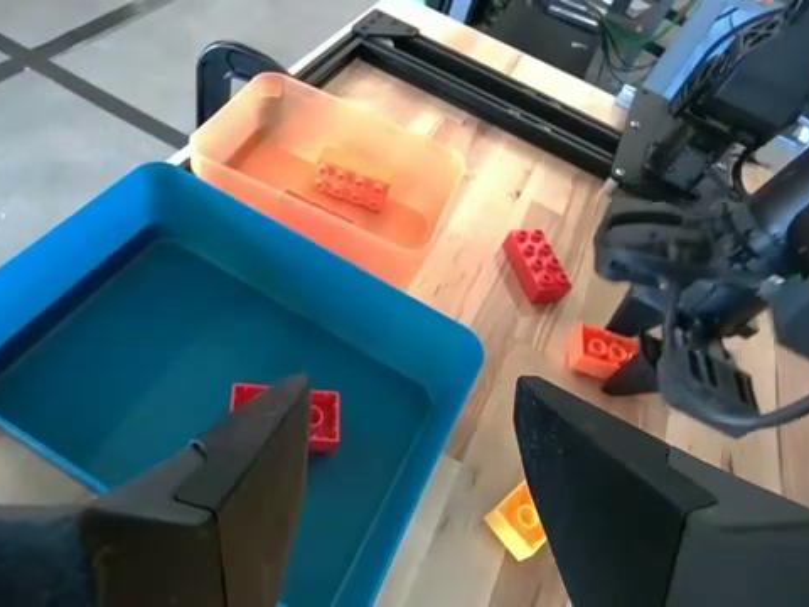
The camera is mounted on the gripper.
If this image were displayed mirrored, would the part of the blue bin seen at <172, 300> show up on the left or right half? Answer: Right
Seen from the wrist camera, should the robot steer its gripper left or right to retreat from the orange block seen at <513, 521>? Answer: Left
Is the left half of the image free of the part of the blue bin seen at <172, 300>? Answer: No
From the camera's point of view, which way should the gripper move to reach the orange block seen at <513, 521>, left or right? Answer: Right
